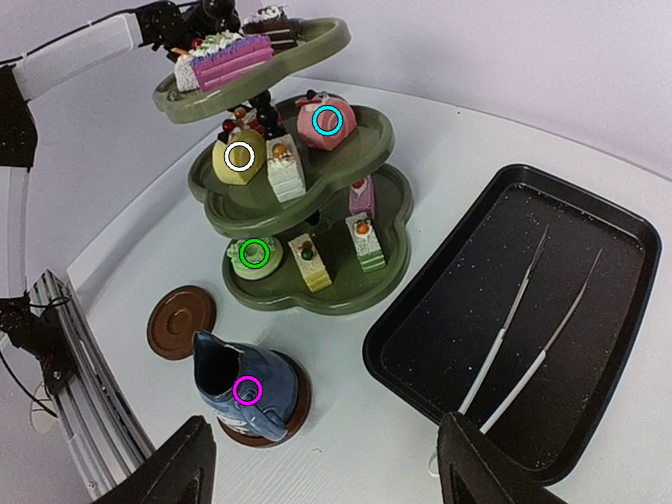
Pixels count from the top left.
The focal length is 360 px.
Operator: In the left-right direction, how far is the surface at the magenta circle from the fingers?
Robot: Just about 6.7 centimetres to the left.
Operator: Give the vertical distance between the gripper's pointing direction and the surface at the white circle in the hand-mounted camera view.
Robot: Go 1.8 centimetres up.
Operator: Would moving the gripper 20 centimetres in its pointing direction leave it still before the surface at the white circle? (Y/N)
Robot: Y.
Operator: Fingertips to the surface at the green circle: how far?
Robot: The fingertips are 37.8 centimetres from the surface at the green circle.
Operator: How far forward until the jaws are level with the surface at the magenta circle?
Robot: 14.6 centimetres in the pointing direction.
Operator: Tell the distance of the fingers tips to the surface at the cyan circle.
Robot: roughly 31.4 centimetres
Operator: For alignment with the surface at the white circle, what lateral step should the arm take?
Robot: Roughly 8.8 centimetres to the left for the surface at the white circle.
